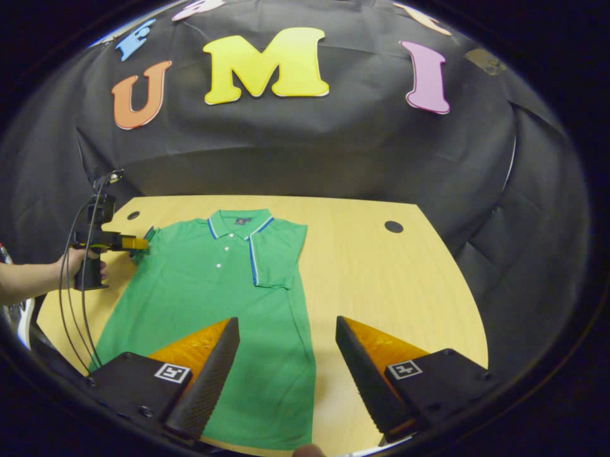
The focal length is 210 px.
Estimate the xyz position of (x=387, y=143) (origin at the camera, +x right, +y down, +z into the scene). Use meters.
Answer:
(0.235, -0.267, 0.491)

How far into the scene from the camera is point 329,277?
1.231 feet

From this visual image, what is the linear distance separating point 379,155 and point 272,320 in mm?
534

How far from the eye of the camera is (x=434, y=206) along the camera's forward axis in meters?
0.612

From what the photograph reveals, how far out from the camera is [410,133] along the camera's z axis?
18.07 inches

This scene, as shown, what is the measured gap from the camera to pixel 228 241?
1.458ft

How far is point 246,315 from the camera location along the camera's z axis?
0.295m

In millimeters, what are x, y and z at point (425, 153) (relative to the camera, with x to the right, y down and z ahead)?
(365, -251, 492)

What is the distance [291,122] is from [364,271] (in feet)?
1.472

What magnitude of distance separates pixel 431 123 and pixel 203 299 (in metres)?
0.744

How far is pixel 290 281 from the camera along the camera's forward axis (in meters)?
0.358

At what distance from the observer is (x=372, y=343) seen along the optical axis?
0.099 meters

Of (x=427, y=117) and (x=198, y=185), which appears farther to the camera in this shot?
(x=198, y=185)

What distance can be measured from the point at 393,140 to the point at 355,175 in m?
0.167

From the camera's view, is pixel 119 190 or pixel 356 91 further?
pixel 119 190

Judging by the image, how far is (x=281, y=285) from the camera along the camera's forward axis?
1.147ft

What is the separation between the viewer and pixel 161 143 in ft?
1.607

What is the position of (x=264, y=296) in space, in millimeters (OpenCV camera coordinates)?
(-68, 134, 331)

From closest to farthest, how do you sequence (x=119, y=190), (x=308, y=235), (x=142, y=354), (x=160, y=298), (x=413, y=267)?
(x=142, y=354)
(x=160, y=298)
(x=413, y=267)
(x=308, y=235)
(x=119, y=190)

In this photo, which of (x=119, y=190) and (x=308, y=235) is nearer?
(x=308, y=235)

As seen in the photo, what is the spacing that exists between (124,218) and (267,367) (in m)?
0.721

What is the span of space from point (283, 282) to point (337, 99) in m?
0.506

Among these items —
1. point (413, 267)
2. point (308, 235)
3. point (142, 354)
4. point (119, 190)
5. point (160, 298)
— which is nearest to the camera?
point (142, 354)
